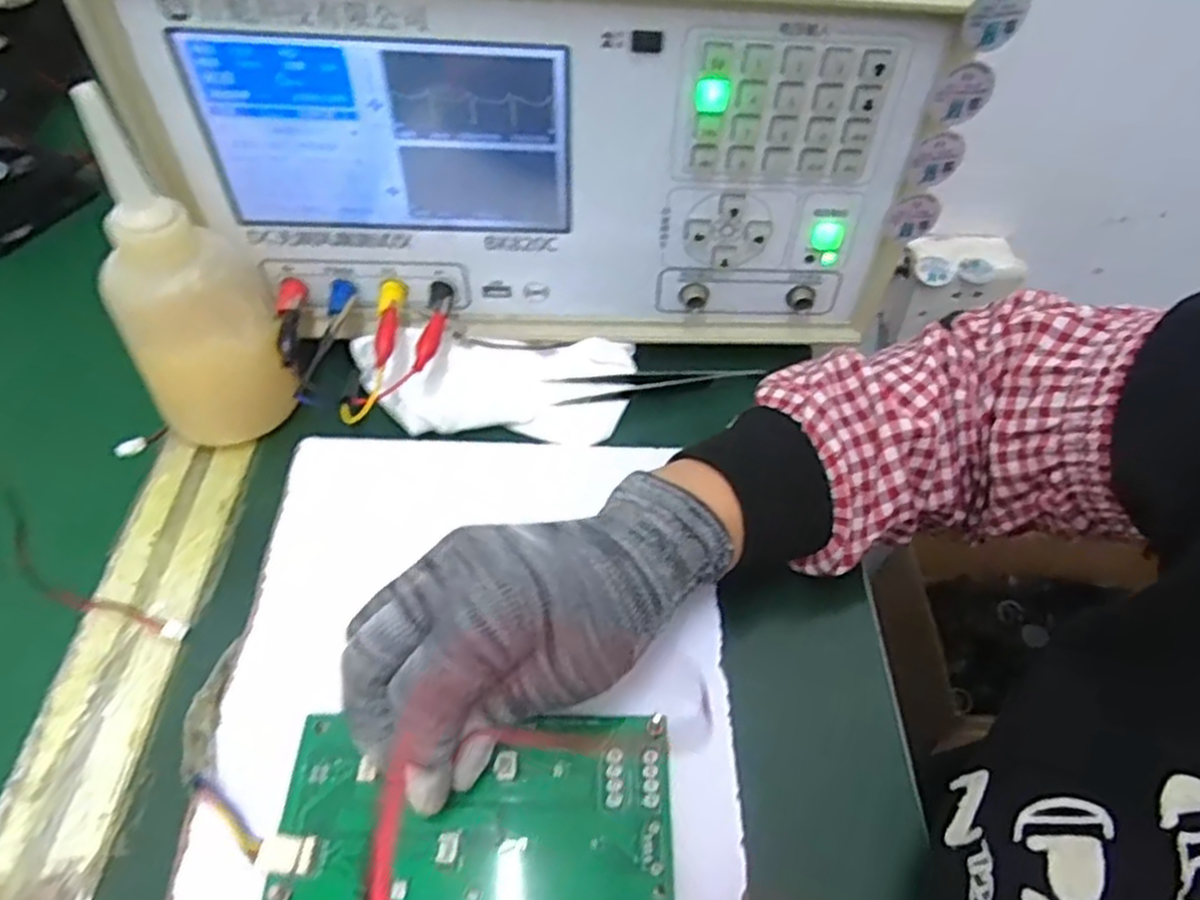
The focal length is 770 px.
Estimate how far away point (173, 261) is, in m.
0.309
